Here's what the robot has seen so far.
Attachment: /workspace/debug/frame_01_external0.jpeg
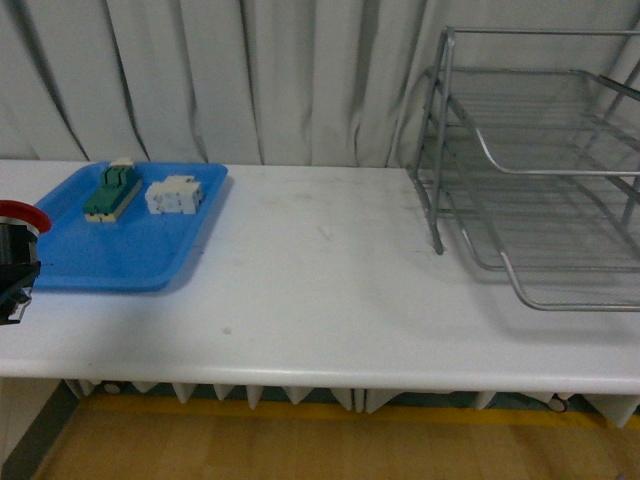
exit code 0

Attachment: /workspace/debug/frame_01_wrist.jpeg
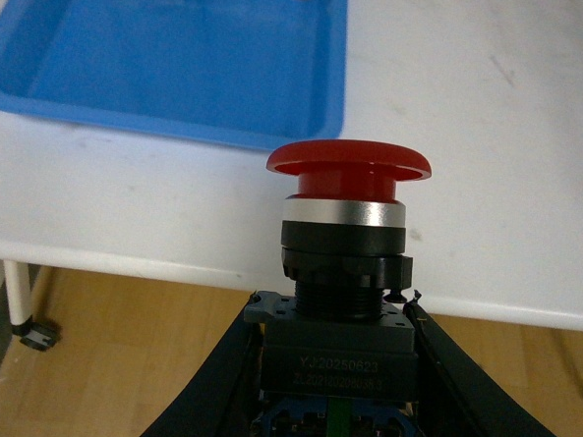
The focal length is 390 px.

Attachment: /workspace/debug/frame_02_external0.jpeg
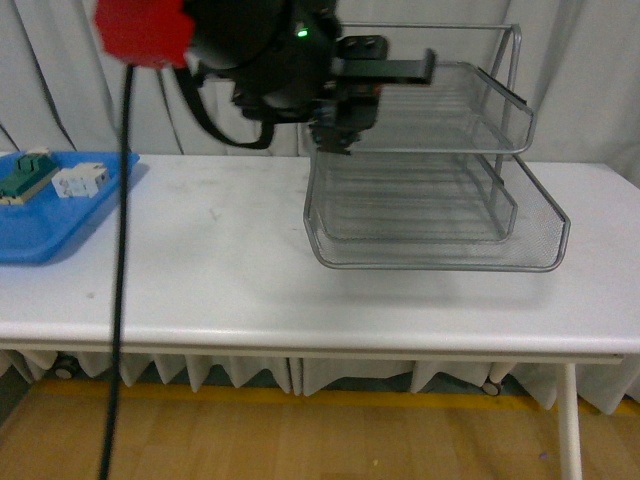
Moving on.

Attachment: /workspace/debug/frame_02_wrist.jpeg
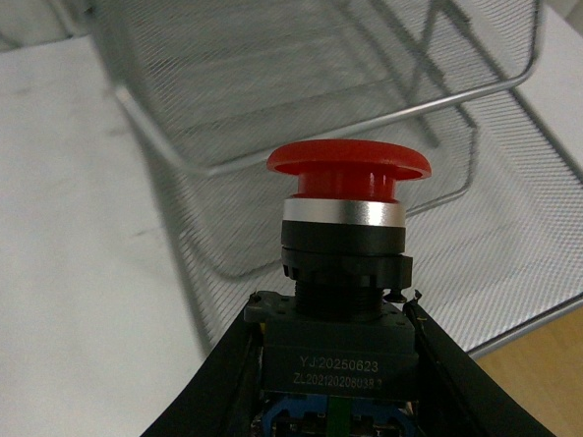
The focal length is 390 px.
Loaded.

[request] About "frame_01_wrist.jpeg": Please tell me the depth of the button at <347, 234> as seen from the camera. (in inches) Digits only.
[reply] 3.1
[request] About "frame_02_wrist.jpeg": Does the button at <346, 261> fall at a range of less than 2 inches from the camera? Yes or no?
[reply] No
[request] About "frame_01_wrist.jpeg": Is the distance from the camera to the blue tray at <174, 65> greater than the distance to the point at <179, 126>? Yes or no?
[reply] Yes
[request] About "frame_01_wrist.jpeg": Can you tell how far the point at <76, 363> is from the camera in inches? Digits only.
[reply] 34.1
